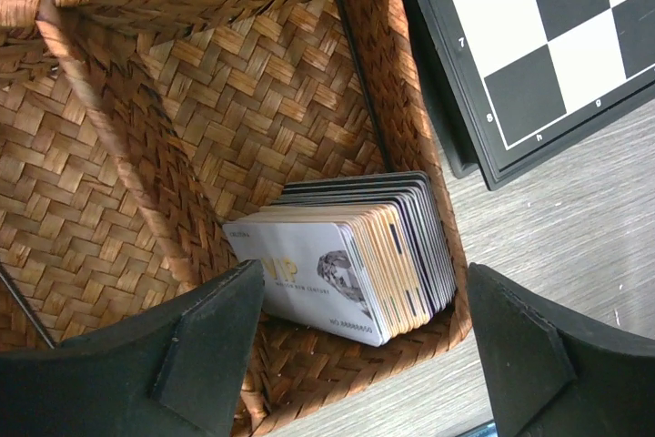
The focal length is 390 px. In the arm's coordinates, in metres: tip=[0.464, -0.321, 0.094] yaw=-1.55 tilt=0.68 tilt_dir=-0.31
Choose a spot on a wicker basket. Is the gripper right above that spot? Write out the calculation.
Wicker basket: at (154, 140)
Where the gripper would land: (360, 266)
Offset right in the image ≈ -0.074 m
Offset up in the image ≈ 0.048 m
Image right, in the arm's axes = (cos(yaw), sin(yaw)) = (cos(-1.55), sin(-1.55)) = (0.021, -1.000)
Image up, in the arm's axes = (-sin(yaw), cos(yaw)) = (1.000, 0.021)
Move = offset right × image right + offset up × image up = -0.074 × (0.021, -1.000) + 0.048 × (1.000, 0.021) = (0.046, 0.075) m
Goal = tip + move = (0.464, -0.321) + (0.046, 0.075) = (0.510, -0.246) m
Distance to move = √(0.046² + 0.075²) = 0.088 m
Lined up (within 0.02 m)? 0.088 ≥ 0.02, so no
